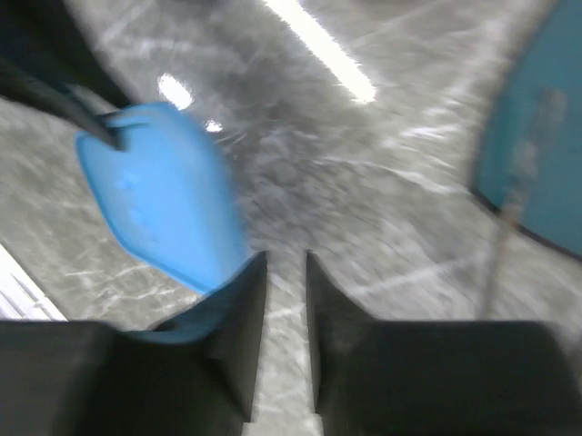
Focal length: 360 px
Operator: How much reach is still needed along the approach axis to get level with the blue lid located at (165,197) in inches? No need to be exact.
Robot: 2 inches.
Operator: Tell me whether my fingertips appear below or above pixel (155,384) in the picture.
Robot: Above.
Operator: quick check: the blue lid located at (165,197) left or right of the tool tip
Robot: Left.
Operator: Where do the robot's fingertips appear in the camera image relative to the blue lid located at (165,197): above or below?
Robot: Below.
